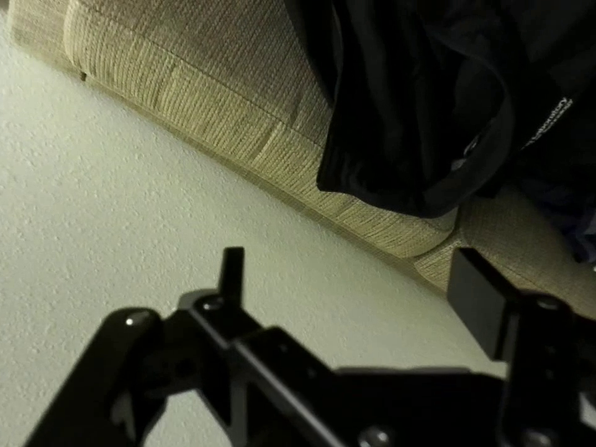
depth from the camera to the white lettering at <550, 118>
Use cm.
From the viewpoint of this photo, the white lettering at <550, 118> is 51.8 cm away.

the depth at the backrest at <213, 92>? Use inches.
Measured from the camera, the backrest at <213, 92> is 20.6 in away.

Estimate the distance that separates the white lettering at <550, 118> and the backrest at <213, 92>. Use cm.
The white lettering at <550, 118> and the backrest at <213, 92> sit about 37.4 cm from each other.

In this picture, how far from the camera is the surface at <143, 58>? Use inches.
The surface at <143, 58> is at a depth of 20.0 in.

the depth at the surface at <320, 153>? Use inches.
Along the camera's viewing axis, the surface at <320, 153> is 22.2 in out.

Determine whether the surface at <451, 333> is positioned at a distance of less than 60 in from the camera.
yes

